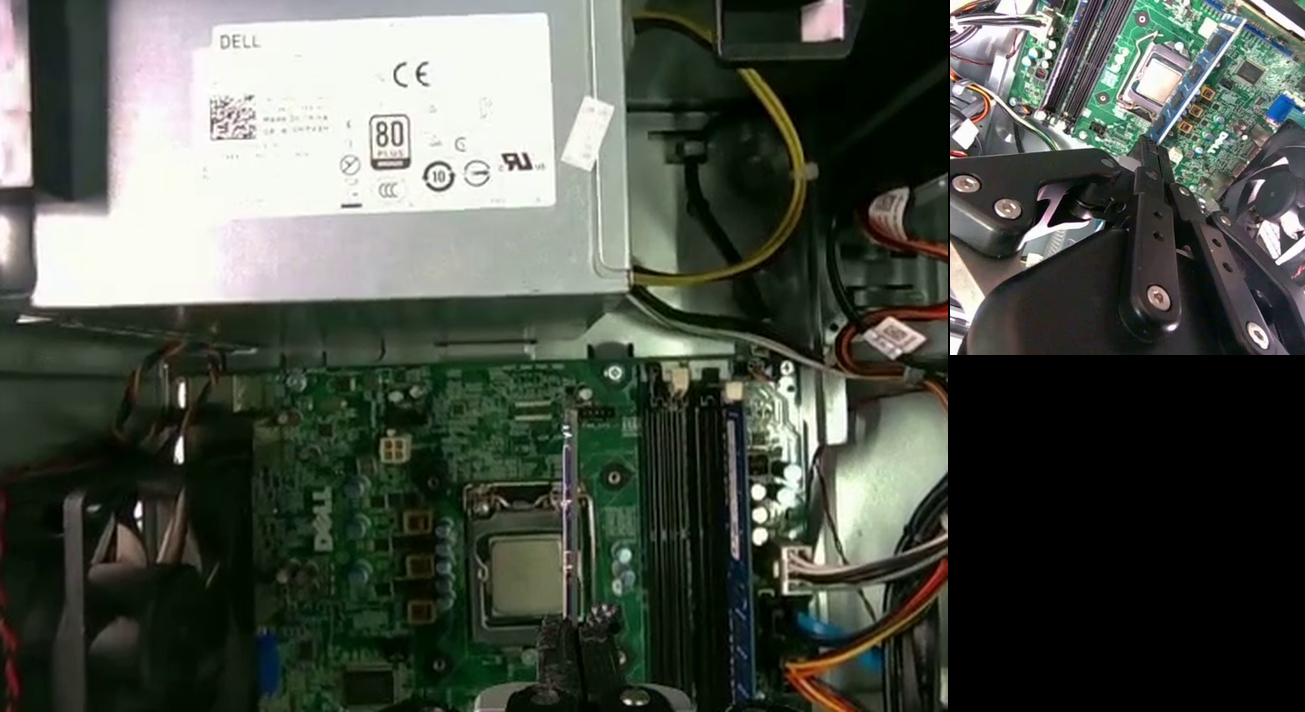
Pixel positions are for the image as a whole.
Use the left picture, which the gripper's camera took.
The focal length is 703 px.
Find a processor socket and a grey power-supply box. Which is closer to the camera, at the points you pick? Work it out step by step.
Processor socket: pixel (521, 584), depth ≈ 28.5 cm
Grey power-supply box: pixel (325, 139), depth ≈ 15.1 cm
Depths: 15.1 < 28.5
Closer to the camera: grey power-supply box
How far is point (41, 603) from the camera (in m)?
0.147
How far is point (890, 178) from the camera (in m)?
0.240
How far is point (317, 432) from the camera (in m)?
0.292
